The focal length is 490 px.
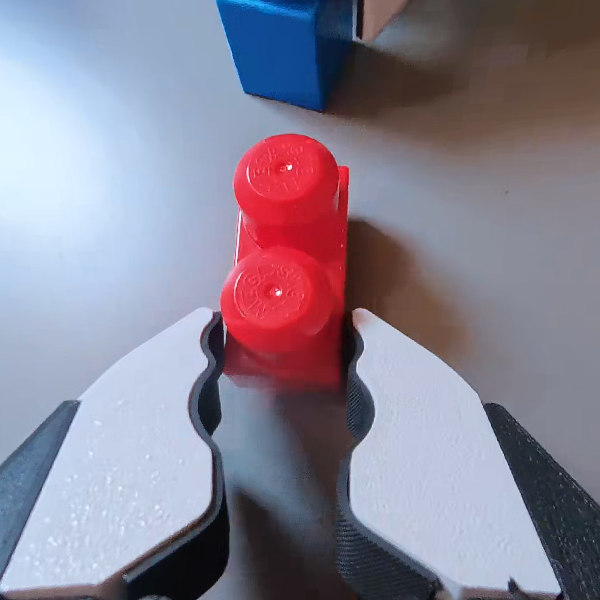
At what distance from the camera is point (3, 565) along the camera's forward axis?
2.37 inches

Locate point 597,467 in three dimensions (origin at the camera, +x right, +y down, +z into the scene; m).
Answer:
(0.082, 0.047, 0.135)

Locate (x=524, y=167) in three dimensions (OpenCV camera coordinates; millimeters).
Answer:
(72, -41, 166)

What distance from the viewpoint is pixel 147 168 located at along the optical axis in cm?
18.3

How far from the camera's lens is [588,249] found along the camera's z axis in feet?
0.51

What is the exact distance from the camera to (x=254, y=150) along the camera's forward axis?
0.13m

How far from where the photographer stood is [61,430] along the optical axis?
0.08 m

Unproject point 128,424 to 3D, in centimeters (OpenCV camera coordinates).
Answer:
(-3.1, 2.3, 8.5)

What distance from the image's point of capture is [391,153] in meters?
0.17

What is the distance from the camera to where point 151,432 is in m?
0.08

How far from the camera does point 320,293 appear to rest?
0.11m

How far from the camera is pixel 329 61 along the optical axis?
0.17 m
